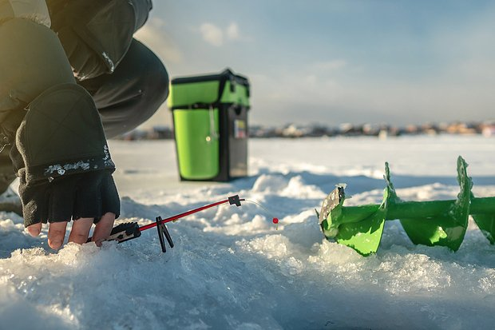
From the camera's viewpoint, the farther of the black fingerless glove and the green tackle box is the green tackle box.
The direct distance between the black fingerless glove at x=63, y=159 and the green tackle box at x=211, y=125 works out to 1350 mm.
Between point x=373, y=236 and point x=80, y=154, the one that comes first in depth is point x=80, y=154.
